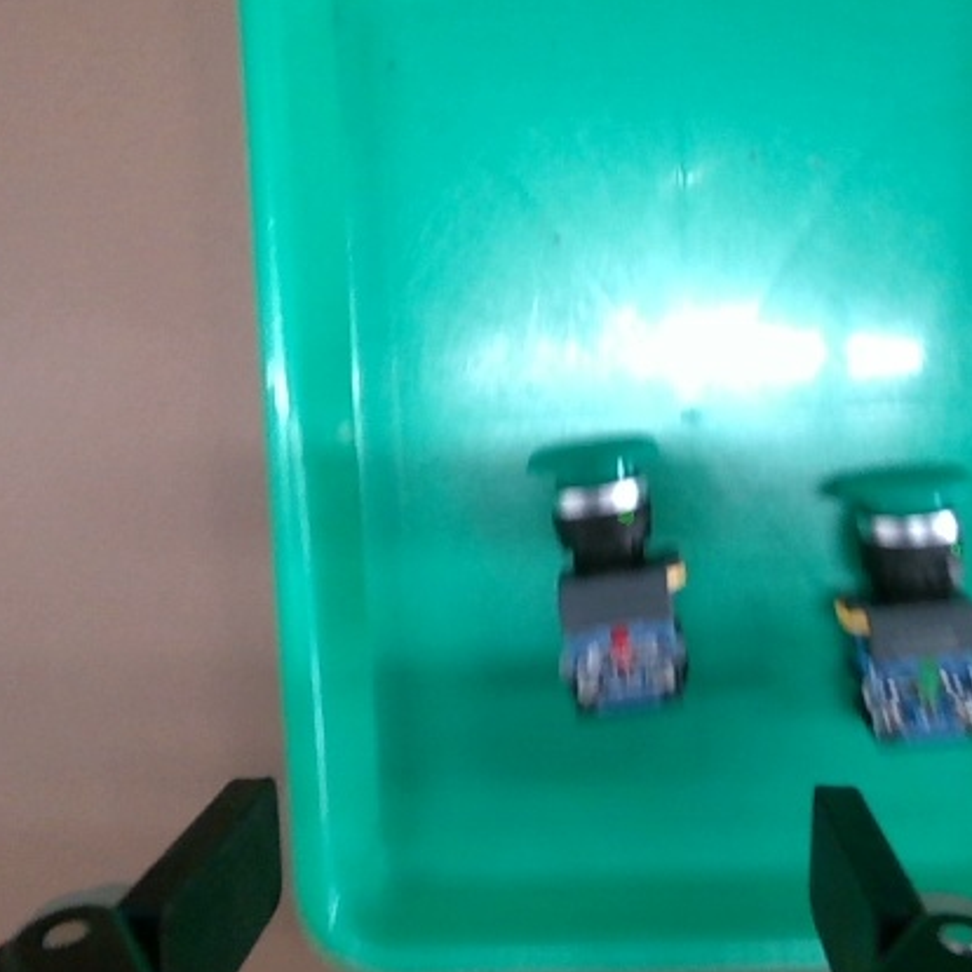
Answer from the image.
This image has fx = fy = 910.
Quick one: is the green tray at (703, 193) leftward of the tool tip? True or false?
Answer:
false
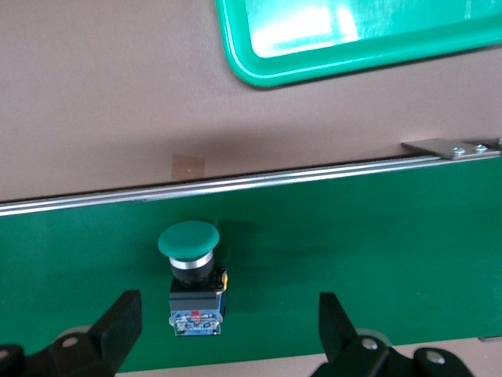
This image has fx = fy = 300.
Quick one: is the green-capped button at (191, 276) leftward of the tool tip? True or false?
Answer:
true
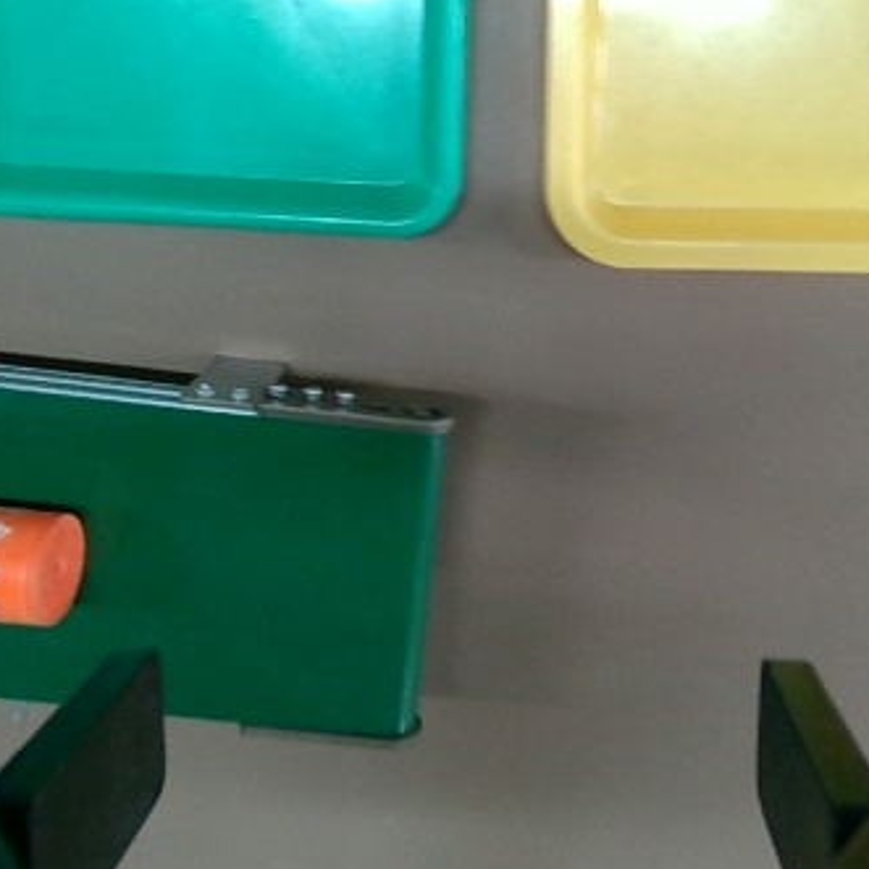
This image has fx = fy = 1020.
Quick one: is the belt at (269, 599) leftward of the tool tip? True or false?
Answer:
true
